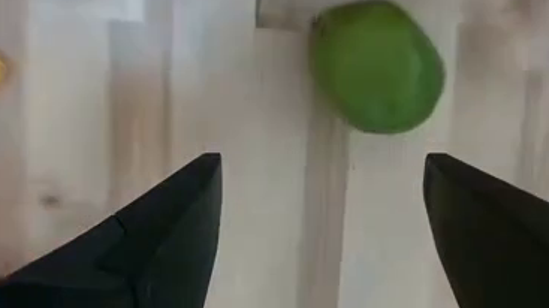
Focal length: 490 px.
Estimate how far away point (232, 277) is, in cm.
20.8
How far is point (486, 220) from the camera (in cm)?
8.0
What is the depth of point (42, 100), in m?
0.189
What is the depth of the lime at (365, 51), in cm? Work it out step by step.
Actual span: about 5.2 cm
Edge pixels: (335, 6), (416, 126)
Span in pixels = sqrt((416 - 335)^2 + (126 - 6)^2) = 145 px
Distance from the camera = focal length * actual span / span in pixels = 490 * 5.2 / 145 = 17.6 cm
